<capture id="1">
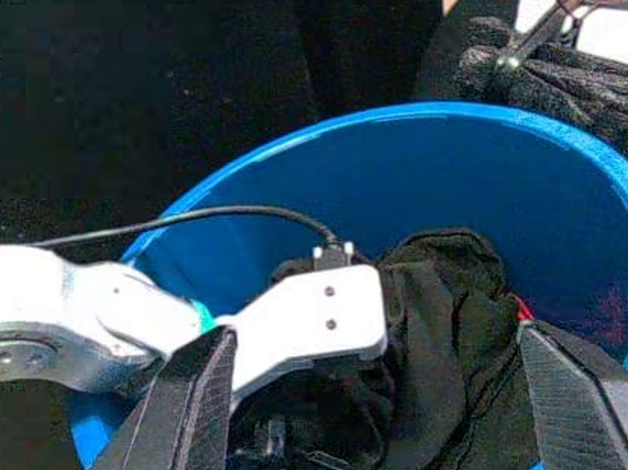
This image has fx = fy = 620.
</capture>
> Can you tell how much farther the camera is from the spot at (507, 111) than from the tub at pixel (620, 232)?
86 mm
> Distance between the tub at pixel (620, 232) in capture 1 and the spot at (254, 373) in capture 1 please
198 mm
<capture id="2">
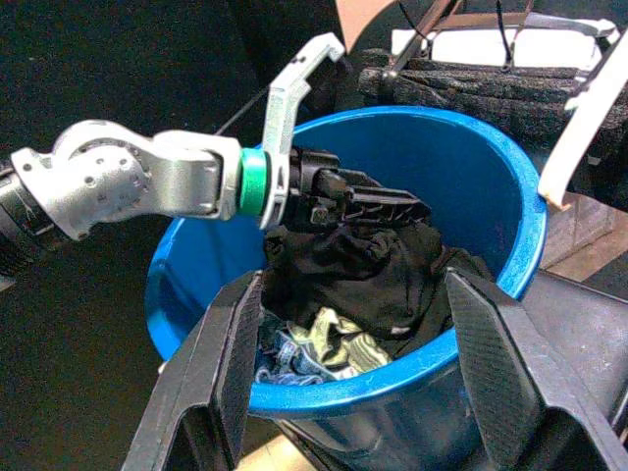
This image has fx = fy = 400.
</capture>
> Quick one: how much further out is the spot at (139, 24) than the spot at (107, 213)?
191 mm
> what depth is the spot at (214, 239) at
417 mm
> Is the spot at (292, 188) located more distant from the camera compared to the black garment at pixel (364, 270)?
No
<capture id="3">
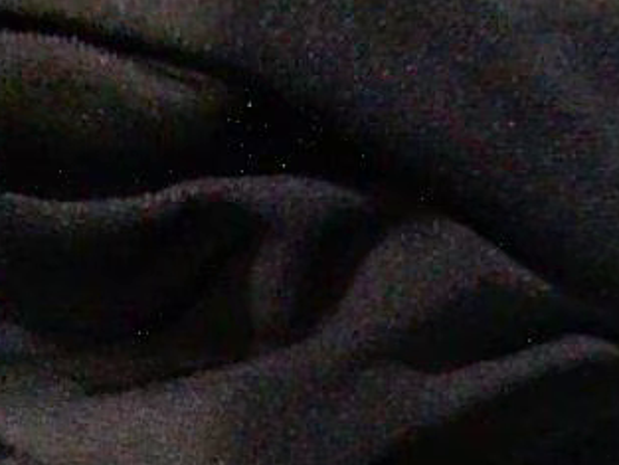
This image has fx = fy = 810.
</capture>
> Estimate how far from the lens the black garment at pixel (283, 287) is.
77 mm
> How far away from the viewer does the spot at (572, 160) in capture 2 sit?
231 mm
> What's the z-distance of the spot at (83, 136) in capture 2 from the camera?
210 mm
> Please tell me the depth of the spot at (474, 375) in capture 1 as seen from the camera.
353 mm
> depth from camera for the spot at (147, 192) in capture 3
77 mm
